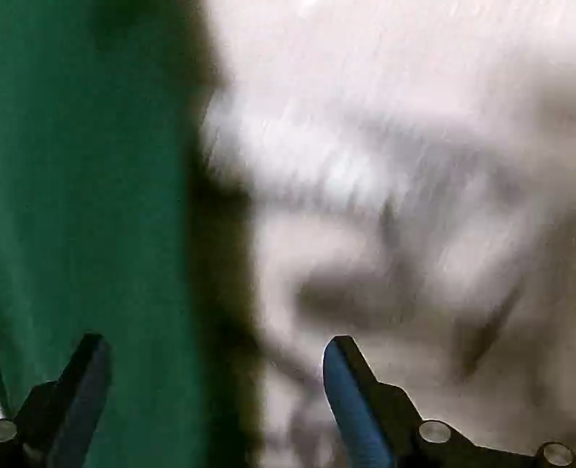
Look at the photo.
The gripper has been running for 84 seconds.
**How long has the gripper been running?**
84 seconds

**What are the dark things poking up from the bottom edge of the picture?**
They are parts of the gripper that the camera is mounted with.

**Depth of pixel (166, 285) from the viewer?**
15.2 centimetres

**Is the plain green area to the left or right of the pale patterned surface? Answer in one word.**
Left

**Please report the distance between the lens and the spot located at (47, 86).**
14.3 centimetres

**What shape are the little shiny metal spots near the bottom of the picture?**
Small and round

